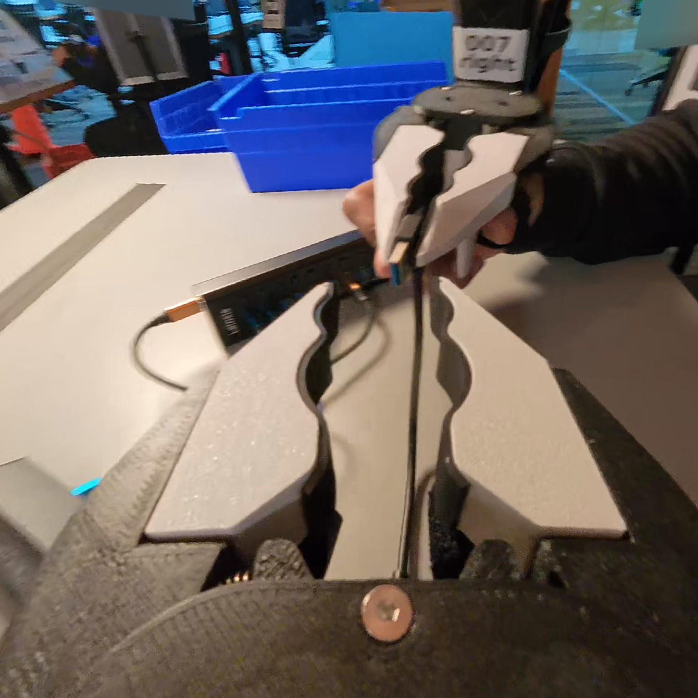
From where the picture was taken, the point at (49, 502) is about 199 mm away.
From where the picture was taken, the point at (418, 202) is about 185 mm away.
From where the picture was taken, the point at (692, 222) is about 310 mm away.
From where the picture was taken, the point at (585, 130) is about 3001 mm away.
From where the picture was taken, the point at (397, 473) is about 237 mm away.
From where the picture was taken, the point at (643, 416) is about 240 mm away.
